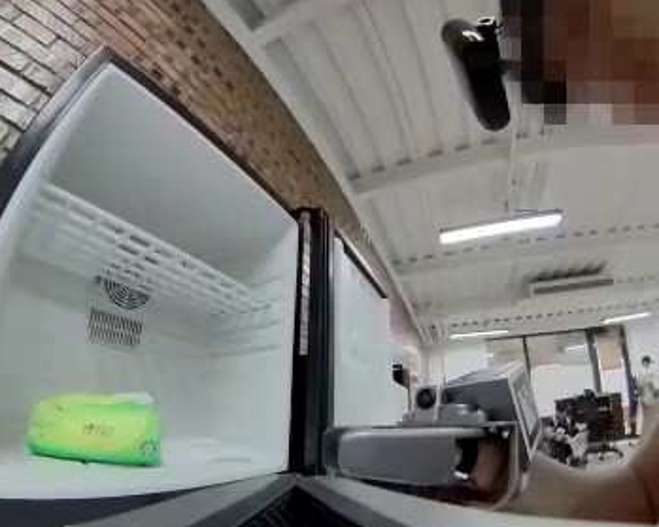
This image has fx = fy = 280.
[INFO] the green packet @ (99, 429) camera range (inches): 7.0
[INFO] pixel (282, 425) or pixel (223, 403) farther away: pixel (223, 403)
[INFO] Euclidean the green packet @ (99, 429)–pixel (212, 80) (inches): 45.3
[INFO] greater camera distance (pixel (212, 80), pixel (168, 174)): pixel (212, 80)
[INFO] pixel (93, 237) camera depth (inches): 10.3
